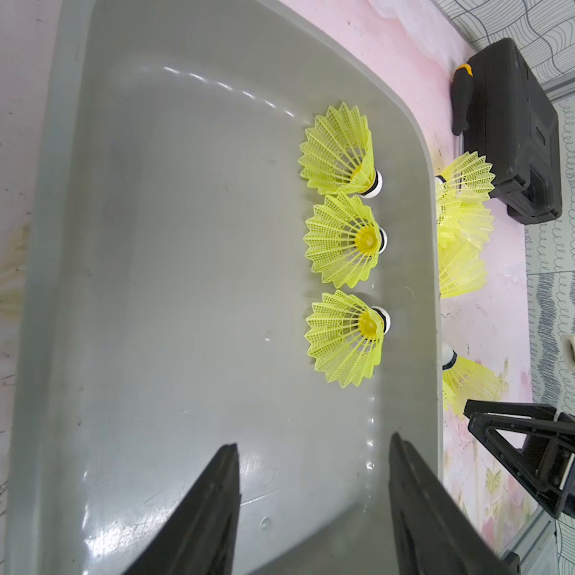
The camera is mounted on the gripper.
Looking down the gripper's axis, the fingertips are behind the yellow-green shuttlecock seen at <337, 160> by 8.1 inches.
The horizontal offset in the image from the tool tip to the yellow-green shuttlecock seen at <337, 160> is 0.7 inches to the right.
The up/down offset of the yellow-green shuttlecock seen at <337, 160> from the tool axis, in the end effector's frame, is 2.0 inches up.
